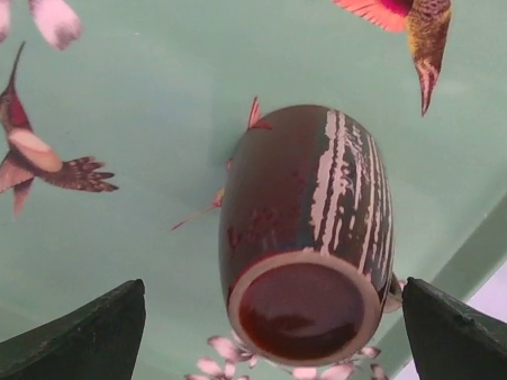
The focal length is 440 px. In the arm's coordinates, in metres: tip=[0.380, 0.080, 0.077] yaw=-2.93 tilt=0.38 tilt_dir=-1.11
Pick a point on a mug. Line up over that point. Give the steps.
Mug: at (309, 283)
Spot straight below the gripper: (273, 289)
Offset right in the picture ~ 0.013 m
Offset up in the picture ~ 0.019 m
Picture right, in the arm's axes = (cos(yaw), sin(yaw)) = (cos(-2.93), sin(-2.93)) = (-0.978, -0.210)
Picture up, in the arm's axes = (-sin(yaw), cos(yaw)) = (0.210, -0.978)
Move = offset right * picture right + offset up * picture up = 0.013 * (-0.978, -0.210) + 0.019 * (0.210, -0.978) = (-0.009, -0.021) m
Goal = tip + move = (0.380, 0.080) + (-0.009, -0.021) = (0.371, 0.059) m
Length of the move = sqrt((-0.009)**2 + (-0.021)**2) = 0.023 m
Lined up to begin with (within 0.02 m)? 0.023 >= 0.02, so no
